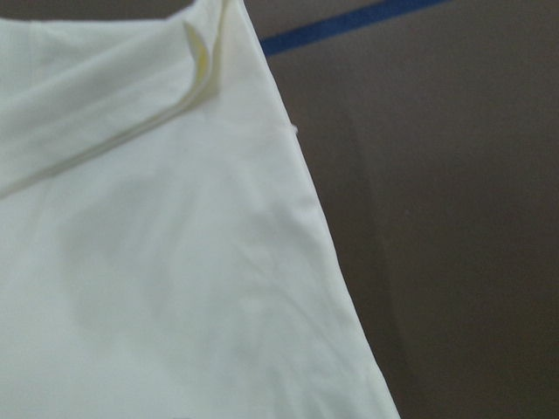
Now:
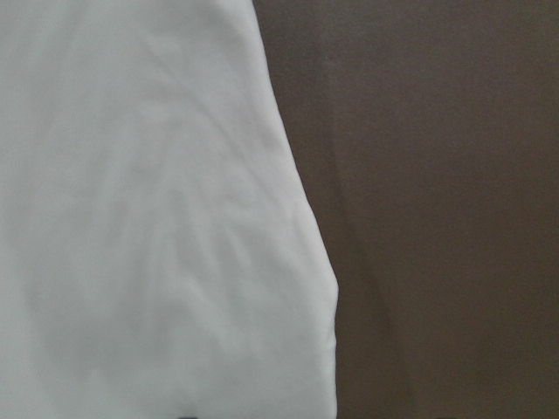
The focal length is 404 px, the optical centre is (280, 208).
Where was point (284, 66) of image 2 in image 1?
[353, 263]
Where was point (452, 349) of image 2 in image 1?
out of view
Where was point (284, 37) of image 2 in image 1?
[351, 239]
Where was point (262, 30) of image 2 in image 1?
[333, 234]
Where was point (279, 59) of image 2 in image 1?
[349, 257]
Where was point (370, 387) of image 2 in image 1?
out of view
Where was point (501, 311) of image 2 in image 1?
out of view
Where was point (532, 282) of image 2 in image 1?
out of view
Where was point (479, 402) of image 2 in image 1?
out of view
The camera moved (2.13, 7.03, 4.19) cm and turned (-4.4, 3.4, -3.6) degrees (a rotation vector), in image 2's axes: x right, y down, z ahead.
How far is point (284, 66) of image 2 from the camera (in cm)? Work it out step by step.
Same point in image 1: (353, 263)
Lens distortion: small
With the camera's turn undone = (353, 263) rotated by (4.4, -3.4, 3.6) degrees = (325, 235)
Disparity in y = 235 - 66 = 169 px
Pixels from centre = 235 - 208 = 27 px
Depth = (focal length * move down - pixels from centre * move ahead) / disparity = (404 * 7.03 - 27 * 4.19) / 169 = (2840.12 - 113.13) / 169 = 2726.99 / 169 = 16.1 cm
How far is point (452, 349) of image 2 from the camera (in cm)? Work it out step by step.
Same point in image 1: out of view, so can't triangulate
Estimated depth: about 15.8 cm
